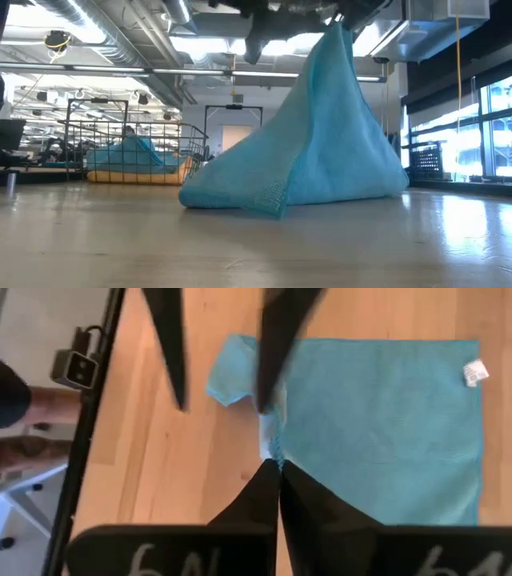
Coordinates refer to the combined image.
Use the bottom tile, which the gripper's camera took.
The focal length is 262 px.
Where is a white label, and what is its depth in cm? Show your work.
Position in the image: (475, 371)
Edges: (469, 362), (478, 381)
Apparent span = √((478 - 469)² + (381 - 362)²) = 21 px
Actual span ≈ 2.4 cm
Distance from the camera = focal length · actual span / apparent span = 262 · 2.4 / 21 = 29.9 cm
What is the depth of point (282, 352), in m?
0.122
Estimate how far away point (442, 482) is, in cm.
28.7
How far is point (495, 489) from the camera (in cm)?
27.6
